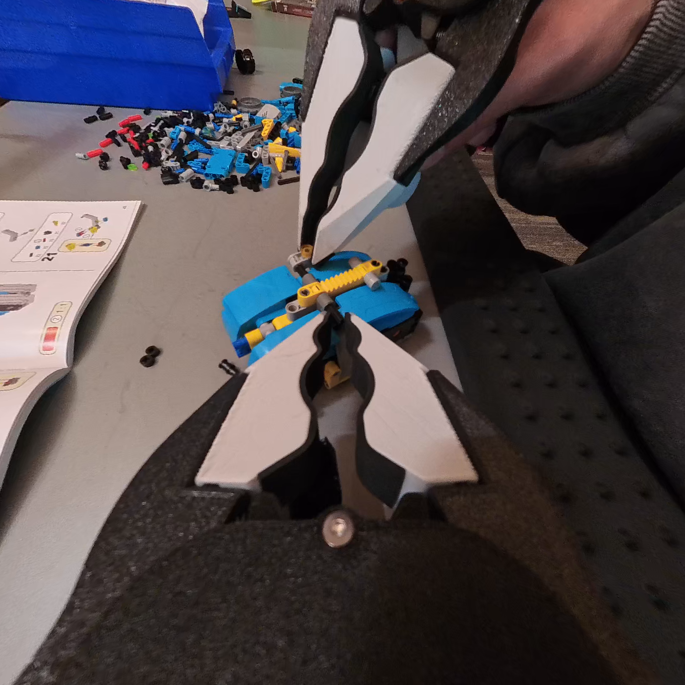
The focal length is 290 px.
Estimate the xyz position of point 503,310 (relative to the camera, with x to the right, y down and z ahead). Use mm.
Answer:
(124, -24, 220)

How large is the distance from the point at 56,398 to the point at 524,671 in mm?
240

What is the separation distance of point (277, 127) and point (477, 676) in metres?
0.483

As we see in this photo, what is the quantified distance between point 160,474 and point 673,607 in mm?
217

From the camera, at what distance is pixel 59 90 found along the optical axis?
371 millimetres

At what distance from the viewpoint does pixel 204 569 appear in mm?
46

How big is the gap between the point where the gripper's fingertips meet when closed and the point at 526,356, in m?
0.136

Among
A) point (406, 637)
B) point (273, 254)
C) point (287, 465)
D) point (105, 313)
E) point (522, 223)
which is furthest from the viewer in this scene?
point (522, 223)

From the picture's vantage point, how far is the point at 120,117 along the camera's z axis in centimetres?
37.7

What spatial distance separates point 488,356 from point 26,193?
44.0cm

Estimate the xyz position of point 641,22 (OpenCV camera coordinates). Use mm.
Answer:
(135, -144, 130)

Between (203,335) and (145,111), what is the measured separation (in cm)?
38.9

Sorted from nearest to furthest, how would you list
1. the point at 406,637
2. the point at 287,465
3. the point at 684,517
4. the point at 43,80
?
the point at 406,637 < the point at 287,465 < the point at 684,517 < the point at 43,80

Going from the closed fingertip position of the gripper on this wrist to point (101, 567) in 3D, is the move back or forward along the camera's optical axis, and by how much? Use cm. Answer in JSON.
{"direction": "back", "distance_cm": 10.3}

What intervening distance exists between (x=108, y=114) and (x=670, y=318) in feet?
1.948

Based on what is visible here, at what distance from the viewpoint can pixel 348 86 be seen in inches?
5.06

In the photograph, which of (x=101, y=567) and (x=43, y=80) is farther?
(x=43, y=80)

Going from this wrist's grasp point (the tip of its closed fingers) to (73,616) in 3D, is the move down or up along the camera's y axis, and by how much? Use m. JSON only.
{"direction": "down", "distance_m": 0.057}

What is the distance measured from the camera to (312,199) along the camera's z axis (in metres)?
0.153

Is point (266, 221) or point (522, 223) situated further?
point (522, 223)

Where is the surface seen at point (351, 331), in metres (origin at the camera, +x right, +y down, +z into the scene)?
(0.004, -0.005, 0.125)

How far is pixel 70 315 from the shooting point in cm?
19.1

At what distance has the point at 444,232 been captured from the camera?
271 millimetres

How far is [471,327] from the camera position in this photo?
21.2 cm

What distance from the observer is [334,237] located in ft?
0.503

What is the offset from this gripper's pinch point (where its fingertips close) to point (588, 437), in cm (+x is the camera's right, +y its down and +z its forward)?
(14.5, 7.1, 1.6)

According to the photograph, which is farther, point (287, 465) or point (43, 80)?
point (43, 80)
